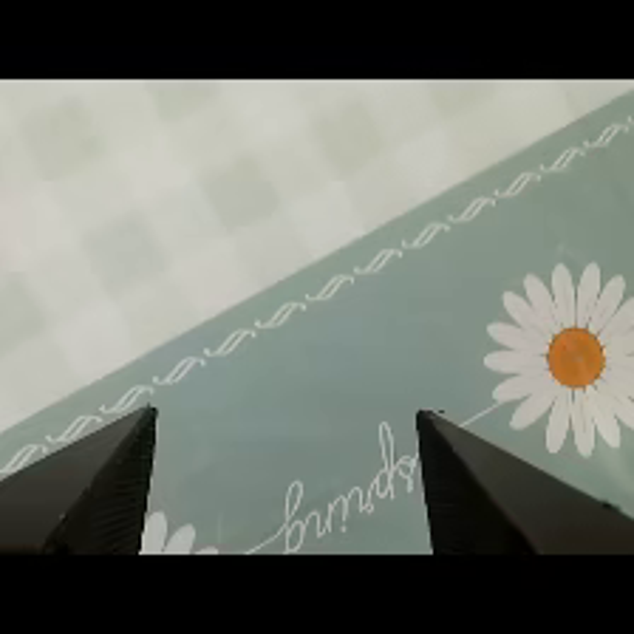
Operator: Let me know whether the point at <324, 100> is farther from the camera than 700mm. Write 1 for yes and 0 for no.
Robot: 0
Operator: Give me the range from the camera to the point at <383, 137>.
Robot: I'd say 434mm.
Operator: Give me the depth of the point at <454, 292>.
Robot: I'd say 435mm.
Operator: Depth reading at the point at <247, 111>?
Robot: Roughly 424mm from the viewpoint.
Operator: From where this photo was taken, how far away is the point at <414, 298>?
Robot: The depth is 431mm.
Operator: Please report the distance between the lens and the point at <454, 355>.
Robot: About 432mm from the camera.
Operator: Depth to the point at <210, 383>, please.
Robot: Estimated at 413mm.
